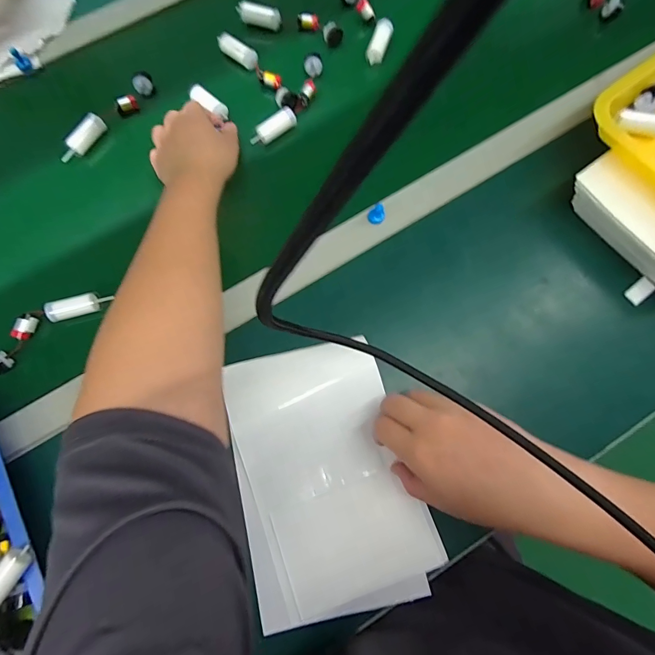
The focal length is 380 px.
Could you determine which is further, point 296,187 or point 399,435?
point 296,187

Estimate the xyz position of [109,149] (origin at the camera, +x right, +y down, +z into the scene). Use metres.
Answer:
(-0.278, -0.227, 0.463)

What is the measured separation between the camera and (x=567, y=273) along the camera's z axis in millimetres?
432

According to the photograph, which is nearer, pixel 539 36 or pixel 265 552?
pixel 265 552

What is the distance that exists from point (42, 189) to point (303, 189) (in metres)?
0.316

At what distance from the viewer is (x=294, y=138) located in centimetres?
47.2

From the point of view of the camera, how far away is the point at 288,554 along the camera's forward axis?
35.4cm

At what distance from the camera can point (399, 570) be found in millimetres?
352

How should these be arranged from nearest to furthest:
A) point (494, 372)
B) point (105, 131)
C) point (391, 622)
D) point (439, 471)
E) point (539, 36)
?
1. point (439, 471)
2. point (391, 622)
3. point (494, 372)
4. point (105, 131)
5. point (539, 36)

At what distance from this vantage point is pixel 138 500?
0.174 m

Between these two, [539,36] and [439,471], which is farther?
[539,36]

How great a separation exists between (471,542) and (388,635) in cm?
10.6

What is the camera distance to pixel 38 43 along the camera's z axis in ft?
1.547

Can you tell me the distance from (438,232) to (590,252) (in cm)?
16.8

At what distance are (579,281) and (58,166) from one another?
0.620 m

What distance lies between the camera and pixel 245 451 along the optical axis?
0.367 metres

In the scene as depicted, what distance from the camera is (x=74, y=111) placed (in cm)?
46.3

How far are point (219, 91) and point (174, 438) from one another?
1.531 feet

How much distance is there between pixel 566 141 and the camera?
1.388 ft

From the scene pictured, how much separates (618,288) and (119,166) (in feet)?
1.983

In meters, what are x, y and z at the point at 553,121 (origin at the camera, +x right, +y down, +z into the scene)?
(0.241, -0.221, 0.417)

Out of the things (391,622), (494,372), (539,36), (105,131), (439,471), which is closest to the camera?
(439,471)

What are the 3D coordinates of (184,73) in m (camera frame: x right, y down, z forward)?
(-0.192, -0.340, 0.489)
